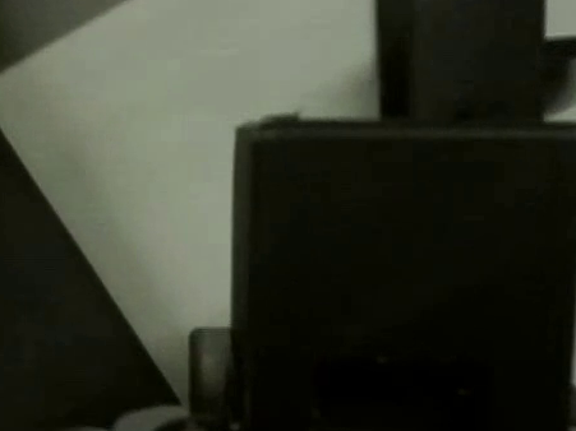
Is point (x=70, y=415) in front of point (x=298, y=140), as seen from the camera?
No
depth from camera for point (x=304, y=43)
9.8 inches
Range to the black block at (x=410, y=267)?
5.3 inches
